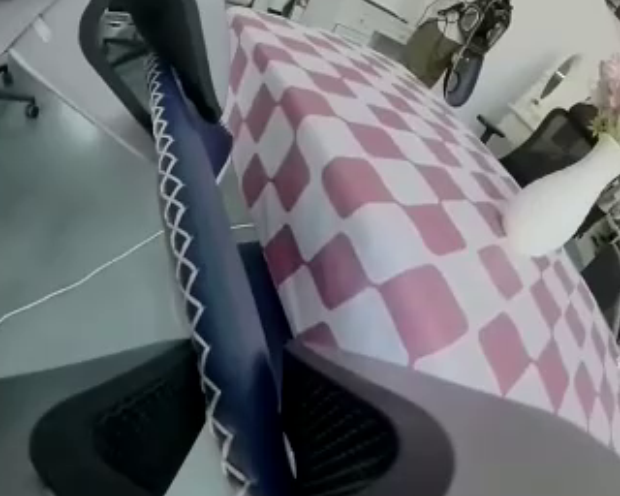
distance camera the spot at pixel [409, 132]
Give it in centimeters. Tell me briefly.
The camera is separated from the spot at pixel [409, 132] by 45.3 cm.
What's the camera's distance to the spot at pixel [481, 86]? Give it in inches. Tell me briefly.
The spot at pixel [481, 86] is at a depth of 96.2 in.
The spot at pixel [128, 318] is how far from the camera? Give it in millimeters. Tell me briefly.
The spot at pixel [128, 318] is at a depth of 753 mm.
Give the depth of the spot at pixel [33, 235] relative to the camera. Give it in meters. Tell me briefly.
The spot at pixel [33, 235] sits 0.682 m from the camera.
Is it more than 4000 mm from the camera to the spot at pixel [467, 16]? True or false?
false
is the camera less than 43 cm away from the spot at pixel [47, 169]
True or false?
false
